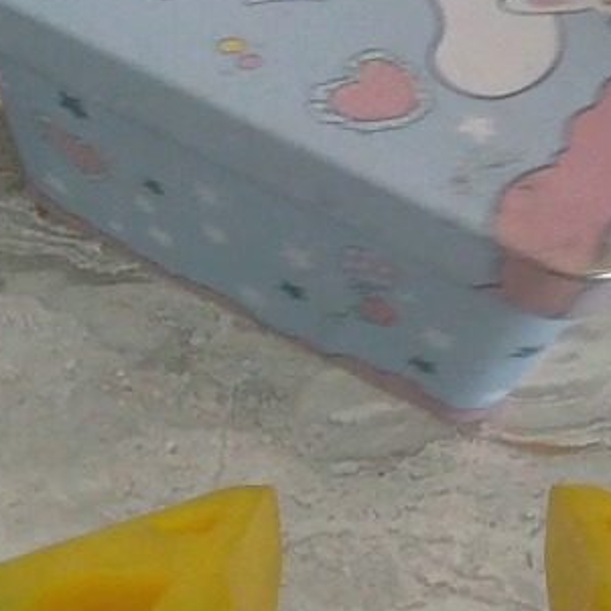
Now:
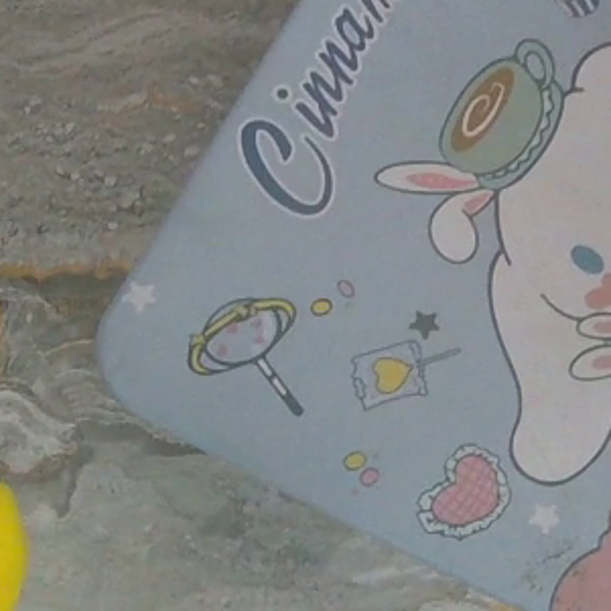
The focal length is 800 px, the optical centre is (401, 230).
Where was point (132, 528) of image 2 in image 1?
[50, 365]
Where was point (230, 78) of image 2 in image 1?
out of view
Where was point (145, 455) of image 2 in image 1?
[67, 286]
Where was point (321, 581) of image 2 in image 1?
[294, 420]
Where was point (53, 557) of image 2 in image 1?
out of view
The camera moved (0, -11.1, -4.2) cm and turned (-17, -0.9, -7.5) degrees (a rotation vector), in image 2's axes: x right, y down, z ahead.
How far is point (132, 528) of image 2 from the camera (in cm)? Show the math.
In image 1: (50, 365)
Lens distortion: small
With the camera's turn undone = (50, 365) rotated by (17, 0.9, 7.5) degrees = (65, 80)
Shift in y = 80 - 528 = -448 px
Pixels from centre = 80 - 230 = -150 px
Depth = (focal length * move down - pixels from centre * move ahead) / shift = (800 * (-11.1) - (-150) * (-4.2)) / (-448) = (-8880 - 630) / (-448) = -9510 / (-448) = 21.2 cm
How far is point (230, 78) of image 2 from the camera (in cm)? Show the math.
In image 1: out of view, so can't triangulate
Depth ~ 24.5 cm
